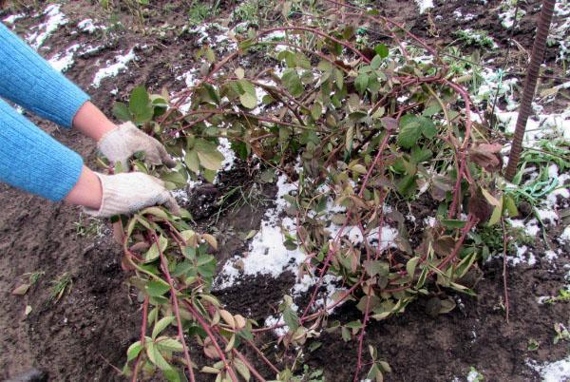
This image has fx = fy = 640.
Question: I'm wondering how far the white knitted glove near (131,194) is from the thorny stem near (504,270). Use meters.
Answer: The distance is about 0.78 metres.

